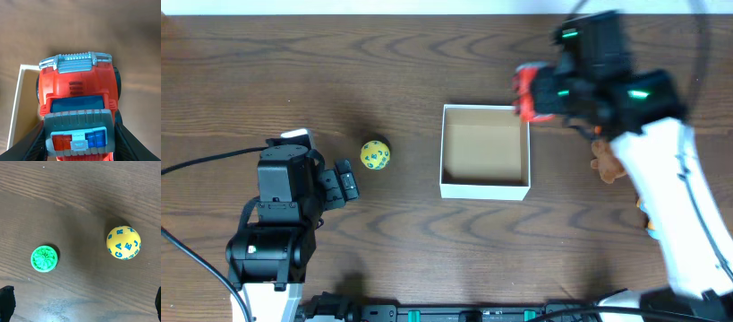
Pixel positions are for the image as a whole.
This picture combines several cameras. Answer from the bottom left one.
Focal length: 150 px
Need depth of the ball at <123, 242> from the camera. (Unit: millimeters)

~260 mm.

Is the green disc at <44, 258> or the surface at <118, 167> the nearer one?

The green disc at <44, 258>.

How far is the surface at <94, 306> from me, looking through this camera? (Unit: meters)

~0.291 m.

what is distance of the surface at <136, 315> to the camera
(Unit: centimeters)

~28.7 cm.

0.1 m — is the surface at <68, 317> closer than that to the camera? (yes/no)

No.

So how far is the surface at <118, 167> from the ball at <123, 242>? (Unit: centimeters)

~22.2 cm.

